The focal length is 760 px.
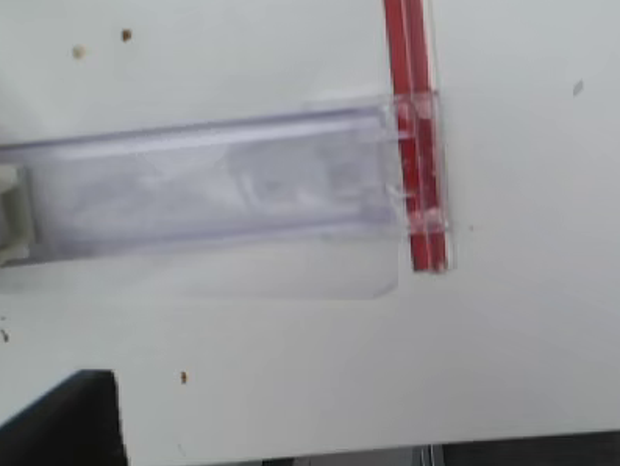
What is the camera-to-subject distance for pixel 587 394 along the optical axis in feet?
0.740

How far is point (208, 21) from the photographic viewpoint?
20.5 centimetres

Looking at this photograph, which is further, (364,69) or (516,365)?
(516,365)

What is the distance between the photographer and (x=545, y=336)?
222mm

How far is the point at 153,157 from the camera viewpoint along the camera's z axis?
217mm

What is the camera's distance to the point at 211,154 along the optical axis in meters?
0.215

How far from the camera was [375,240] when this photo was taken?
21.8 centimetres

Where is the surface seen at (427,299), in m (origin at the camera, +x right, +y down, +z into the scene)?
(0.034, 0.020, 0.222)

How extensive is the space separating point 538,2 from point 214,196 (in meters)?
0.103

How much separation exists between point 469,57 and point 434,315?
75 mm

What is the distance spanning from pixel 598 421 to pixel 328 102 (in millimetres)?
126

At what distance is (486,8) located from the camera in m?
0.197

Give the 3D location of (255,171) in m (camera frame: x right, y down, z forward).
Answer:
(-0.015, -0.017, 0.216)

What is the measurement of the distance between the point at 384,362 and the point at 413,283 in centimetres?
2.6

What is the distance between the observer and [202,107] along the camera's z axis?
0.212 metres

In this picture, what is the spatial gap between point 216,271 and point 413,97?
0.076 m

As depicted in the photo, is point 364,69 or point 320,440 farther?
point 320,440

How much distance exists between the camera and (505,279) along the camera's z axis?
218mm

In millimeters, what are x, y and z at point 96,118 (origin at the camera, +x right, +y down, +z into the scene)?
(-58, -32, 216)

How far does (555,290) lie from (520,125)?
50 mm
